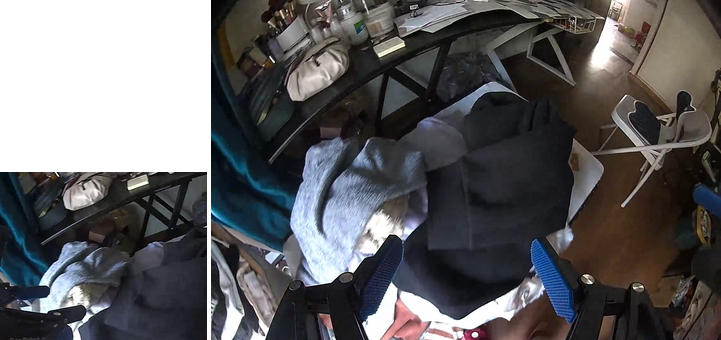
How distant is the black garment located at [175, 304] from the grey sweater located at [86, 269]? About 8.9 inches apart.
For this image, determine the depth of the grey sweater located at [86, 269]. About 17.4 inches from the camera.
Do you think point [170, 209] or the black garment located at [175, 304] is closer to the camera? The black garment located at [175, 304] is closer to the camera.
